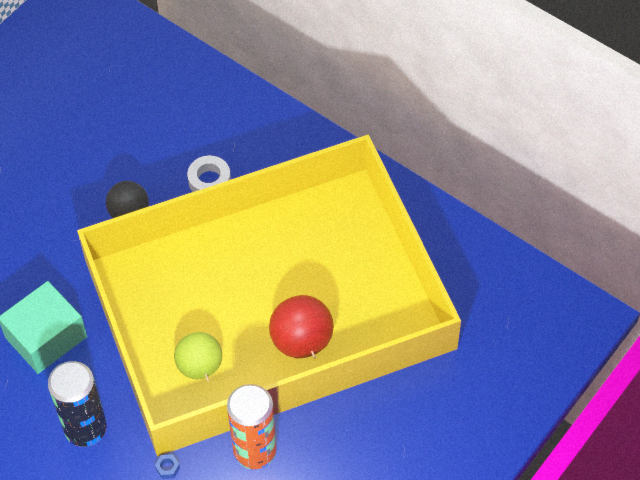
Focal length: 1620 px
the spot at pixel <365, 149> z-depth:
2.14 metres.
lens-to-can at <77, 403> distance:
1.88 metres.
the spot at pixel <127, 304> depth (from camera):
2.08 metres.
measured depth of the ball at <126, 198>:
2.10 metres.
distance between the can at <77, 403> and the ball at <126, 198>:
0.34 metres.
